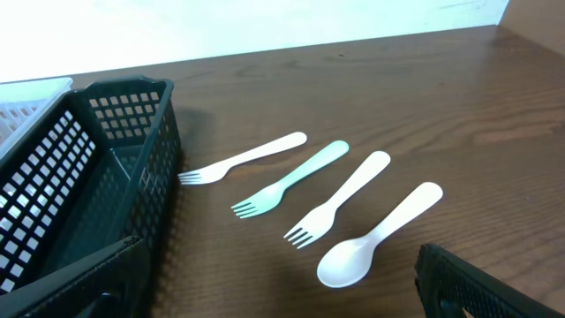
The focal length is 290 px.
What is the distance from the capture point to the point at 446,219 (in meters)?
0.265

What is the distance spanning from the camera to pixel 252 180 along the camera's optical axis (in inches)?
12.53

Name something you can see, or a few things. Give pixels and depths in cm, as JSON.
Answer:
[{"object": "black basket", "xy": [152, 146], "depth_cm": 24.8}]

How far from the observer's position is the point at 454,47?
53.7 cm

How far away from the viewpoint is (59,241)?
0.275 metres

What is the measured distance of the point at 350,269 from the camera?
0.766 ft

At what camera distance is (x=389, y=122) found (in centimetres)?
37.9

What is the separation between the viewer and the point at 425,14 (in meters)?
0.583

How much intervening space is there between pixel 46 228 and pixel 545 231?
1.488 feet

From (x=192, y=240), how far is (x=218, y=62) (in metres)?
0.397

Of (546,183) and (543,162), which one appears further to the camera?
(543,162)

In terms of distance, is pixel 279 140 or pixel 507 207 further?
pixel 279 140

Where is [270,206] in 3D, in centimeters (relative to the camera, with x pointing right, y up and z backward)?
(-0.9, -4.9, -28.9)

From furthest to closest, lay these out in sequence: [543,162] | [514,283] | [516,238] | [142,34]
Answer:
[142,34] → [543,162] → [516,238] → [514,283]

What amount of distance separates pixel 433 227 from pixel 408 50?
0.403 m

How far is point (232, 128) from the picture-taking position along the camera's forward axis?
39.4 centimetres

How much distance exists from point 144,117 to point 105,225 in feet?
0.443

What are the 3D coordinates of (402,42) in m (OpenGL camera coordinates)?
(0.244, 0.229, -0.569)
